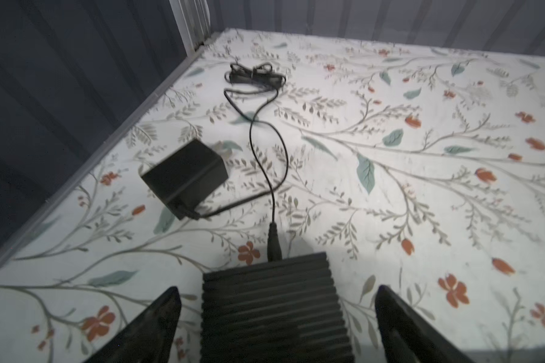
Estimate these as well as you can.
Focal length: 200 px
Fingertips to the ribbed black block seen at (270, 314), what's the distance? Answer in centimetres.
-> 0.8 centimetres
